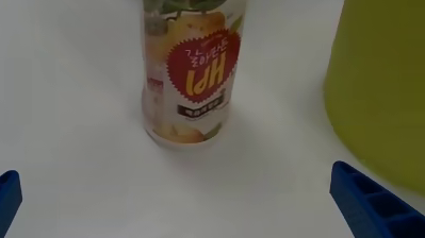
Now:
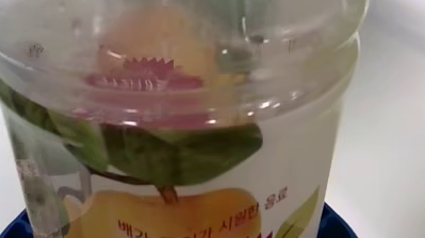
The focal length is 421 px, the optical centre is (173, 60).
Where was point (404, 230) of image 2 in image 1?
[296, 94]
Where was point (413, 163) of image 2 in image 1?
[300, 52]
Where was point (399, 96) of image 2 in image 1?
[289, 9]
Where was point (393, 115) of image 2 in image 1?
[285, 22]
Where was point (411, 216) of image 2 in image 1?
[300, 85]
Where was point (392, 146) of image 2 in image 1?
[285, 42]
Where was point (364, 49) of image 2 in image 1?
out of view
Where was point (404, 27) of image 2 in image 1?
out of view
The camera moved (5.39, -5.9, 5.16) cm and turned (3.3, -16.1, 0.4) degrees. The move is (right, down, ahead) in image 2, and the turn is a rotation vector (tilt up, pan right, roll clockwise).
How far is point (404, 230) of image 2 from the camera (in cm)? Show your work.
Match in image 1: (296, 94)
Lens distortion: small
Without the rotation = (296, 94) rotated by (-3.3, 16.1, -0.4) degrees = (442, 124)
Parallax in y = 124 - 230 = -106 px
Pixels from centre = 124 - 60 = 64 px
Depth = (focal length * move down - pixels from centre * move ahead) / parallax = (421 * (-5.9) - 64 * 5.16) / (-106) = (-2483.9 - 330.24) / (-106) = -2814.14 / (-106) = 26.5 cm
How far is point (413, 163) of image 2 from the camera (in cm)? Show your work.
Match in image 1: (300, 52)
Lens distortion: small
Without the rotation = (300, 52) rotated by (-3.3, 16.1, -0.4) degrees = (445, 76)
Parallax in y = 76 - 163 = -87 px
Pixels from centre = 76 - 60 = 16 px
Depth = (focal length * move down - pixels from centre * move ahead) / parallax = (421 * (-5.9) - 16 * 5.16) / (-87) = (-2483.9 - 82.56) / (-87) = -2566.46 / (-87) = 29.5 cm
